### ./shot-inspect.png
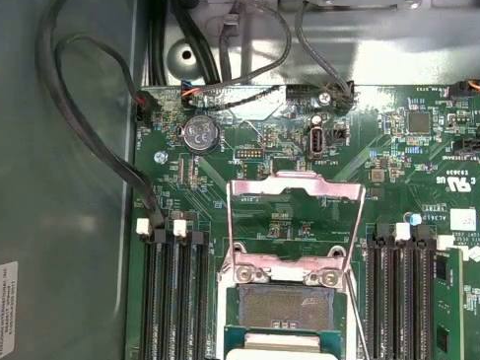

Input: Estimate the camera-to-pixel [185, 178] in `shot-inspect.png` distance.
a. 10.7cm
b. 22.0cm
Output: b.
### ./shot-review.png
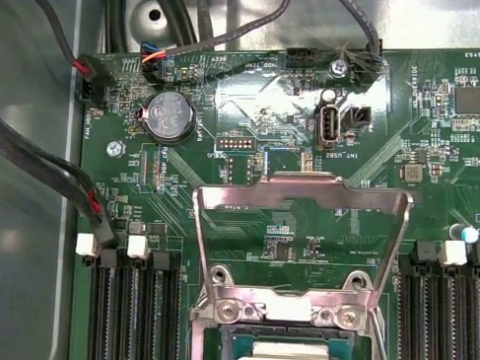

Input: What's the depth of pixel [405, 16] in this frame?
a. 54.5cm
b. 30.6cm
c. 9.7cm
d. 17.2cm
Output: d.
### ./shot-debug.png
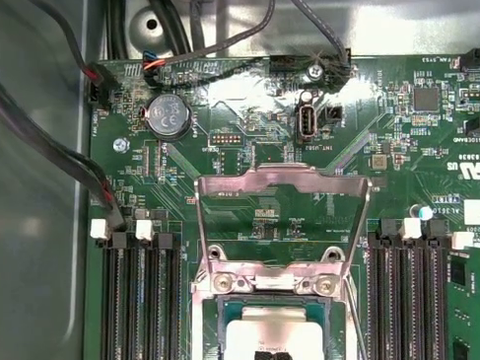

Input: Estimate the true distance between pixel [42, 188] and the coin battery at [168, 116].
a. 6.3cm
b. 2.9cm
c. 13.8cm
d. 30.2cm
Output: a.
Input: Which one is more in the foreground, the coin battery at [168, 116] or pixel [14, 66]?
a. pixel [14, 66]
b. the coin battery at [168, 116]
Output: a.
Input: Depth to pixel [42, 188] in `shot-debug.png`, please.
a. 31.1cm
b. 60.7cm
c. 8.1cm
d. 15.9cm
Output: d.
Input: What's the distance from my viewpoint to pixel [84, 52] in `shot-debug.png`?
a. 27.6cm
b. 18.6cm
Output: b.
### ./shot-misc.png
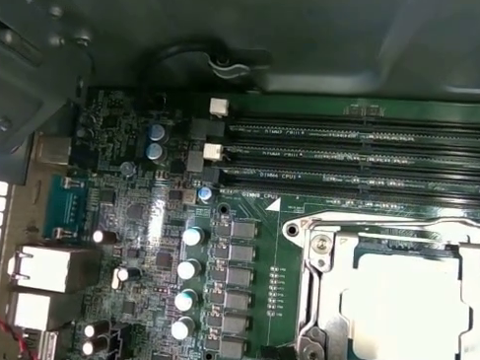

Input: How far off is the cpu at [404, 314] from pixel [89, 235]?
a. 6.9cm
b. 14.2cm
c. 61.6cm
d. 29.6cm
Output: b.
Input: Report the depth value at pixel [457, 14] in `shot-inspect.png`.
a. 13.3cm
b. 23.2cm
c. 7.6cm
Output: b.
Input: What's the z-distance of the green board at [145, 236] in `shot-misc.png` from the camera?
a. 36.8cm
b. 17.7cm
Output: b.
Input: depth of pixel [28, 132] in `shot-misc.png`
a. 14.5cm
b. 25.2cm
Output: a.
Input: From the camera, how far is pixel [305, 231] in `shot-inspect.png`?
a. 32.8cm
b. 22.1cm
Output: b.
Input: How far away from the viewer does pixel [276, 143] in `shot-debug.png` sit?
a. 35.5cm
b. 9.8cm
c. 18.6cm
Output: c.
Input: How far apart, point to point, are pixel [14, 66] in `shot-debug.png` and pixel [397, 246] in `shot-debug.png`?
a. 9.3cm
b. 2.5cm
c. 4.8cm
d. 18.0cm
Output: d.
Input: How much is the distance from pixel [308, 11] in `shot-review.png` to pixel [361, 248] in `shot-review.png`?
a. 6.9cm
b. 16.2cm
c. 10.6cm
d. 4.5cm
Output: c.
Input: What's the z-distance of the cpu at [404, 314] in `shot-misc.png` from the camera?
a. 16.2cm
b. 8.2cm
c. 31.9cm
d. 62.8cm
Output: a.
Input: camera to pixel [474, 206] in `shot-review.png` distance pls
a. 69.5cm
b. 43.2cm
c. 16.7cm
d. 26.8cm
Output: c.
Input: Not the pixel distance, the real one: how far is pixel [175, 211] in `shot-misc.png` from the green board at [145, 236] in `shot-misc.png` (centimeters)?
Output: 1.8cm
